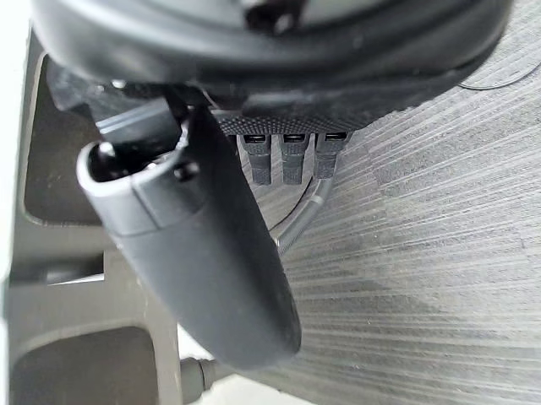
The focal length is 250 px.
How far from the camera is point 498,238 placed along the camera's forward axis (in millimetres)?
501

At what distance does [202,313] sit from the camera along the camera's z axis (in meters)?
0.06

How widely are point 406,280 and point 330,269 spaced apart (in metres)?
0.24

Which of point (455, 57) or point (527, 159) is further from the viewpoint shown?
point (527, 159)

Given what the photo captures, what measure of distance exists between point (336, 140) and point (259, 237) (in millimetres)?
70

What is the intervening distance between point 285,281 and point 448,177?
626 mm

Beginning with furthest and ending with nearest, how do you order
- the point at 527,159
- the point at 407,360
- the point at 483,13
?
the point at 407,360 > the point at 527,159 > the point at 483,13

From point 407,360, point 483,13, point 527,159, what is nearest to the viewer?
point 483,13

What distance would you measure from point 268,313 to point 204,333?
0.057 feet

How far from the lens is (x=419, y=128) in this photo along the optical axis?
617mm

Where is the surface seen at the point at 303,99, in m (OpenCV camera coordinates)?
(0.006, -0.023, 0.055)

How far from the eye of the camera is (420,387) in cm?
60.7

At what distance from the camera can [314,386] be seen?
34.08 inches

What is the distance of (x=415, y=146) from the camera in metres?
0.62

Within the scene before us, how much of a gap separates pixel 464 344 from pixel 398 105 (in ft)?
2.26

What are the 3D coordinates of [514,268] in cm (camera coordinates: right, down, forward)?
(45.7, 11.9, 48.3)

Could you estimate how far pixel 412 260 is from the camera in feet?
2.05

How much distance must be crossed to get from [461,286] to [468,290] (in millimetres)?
15

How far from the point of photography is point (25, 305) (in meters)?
0.17

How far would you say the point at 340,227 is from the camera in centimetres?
78.9

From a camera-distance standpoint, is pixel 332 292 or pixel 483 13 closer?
pixel 483 13

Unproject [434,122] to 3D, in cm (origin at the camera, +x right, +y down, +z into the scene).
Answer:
(36.8, -19.4, 59.2)
